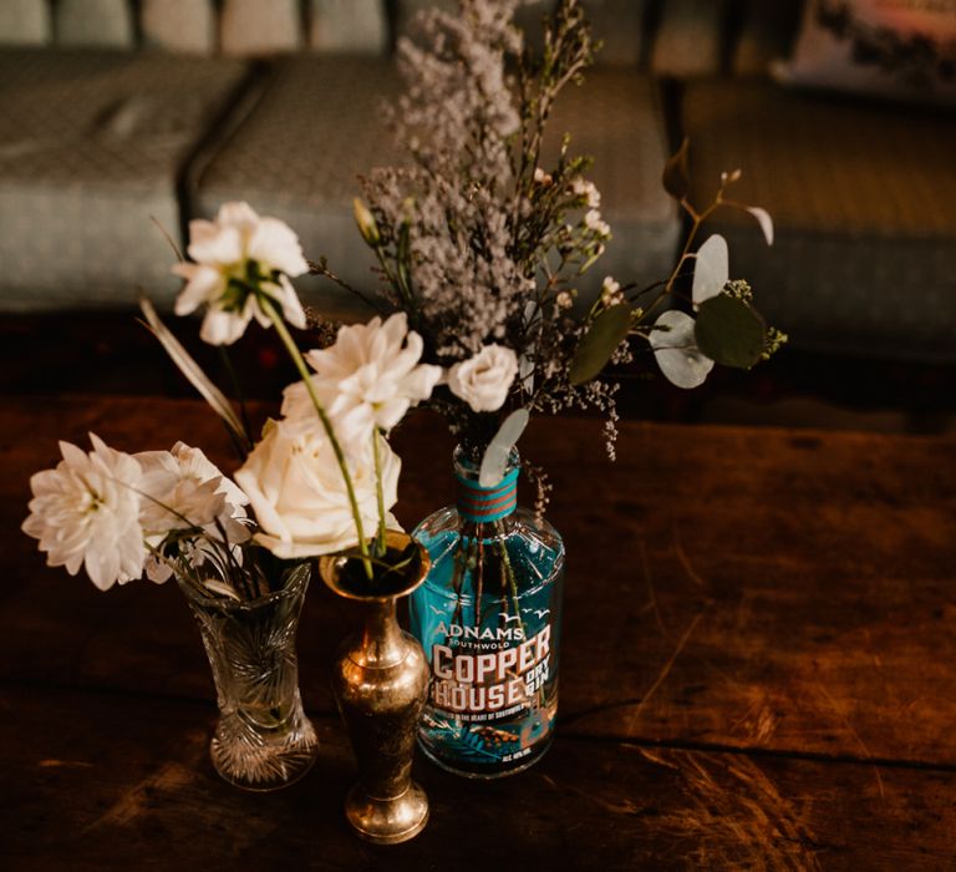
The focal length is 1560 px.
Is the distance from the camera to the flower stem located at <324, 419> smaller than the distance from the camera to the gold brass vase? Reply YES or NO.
YES
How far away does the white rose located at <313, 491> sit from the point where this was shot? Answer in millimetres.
798 mm
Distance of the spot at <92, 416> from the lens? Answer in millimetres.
1364 mm
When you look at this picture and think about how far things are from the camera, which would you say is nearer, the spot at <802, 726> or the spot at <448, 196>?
the spot at <448, 196>
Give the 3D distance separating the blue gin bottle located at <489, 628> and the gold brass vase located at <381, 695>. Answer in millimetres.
103 mm
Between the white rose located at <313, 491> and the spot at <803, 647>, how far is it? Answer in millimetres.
453 mm
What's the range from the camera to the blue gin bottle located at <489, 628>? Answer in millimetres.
959 mm
